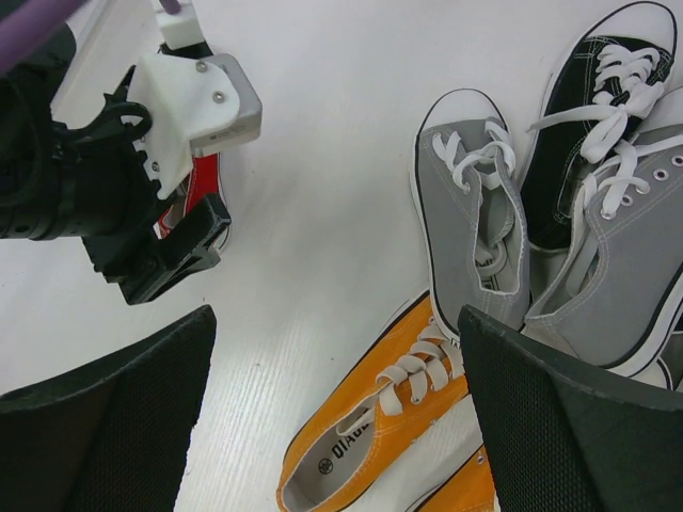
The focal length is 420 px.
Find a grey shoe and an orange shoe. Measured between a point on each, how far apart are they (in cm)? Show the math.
Grey shoe: pixel (465, 194), depth ~ 30.3 cm
Orange shoe: pixel (407, 381), depth ~ 29.0 cm
Difference across the image ~ 13.9 cm
Depth difference = 30.3 - 29.0 = 1.3 cm
Straight-line distance = sqrt(difference across the image**2 + depth difference**2) = sqrt(13.9**2 + 1.3**2) = 14.0 cm
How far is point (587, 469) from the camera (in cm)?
7.1
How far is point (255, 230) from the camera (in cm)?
41.0
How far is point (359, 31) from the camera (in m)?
0.458
